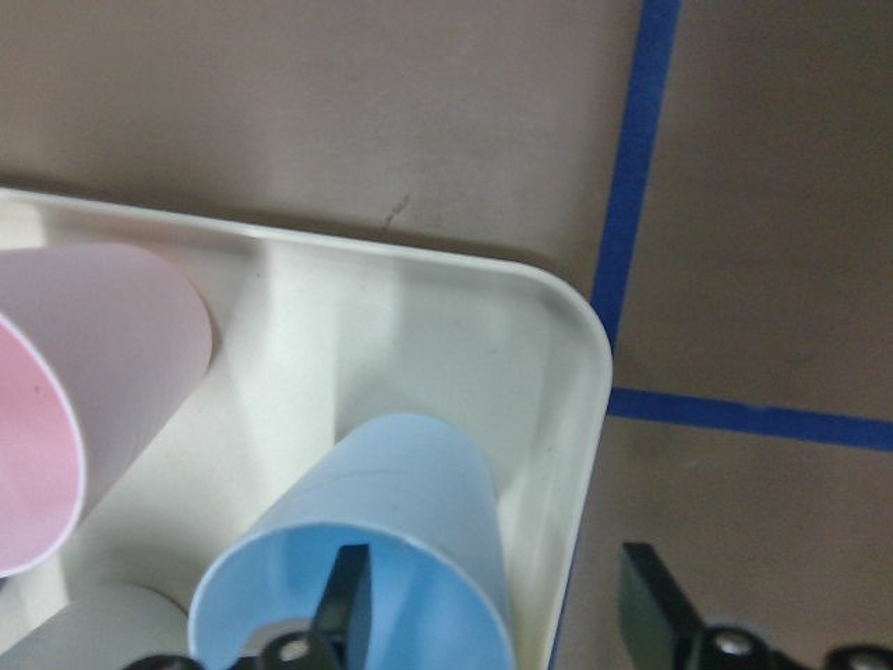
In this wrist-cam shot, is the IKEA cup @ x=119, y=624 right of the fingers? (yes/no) no
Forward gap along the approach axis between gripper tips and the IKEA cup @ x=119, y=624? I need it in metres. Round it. about 0.07 metres
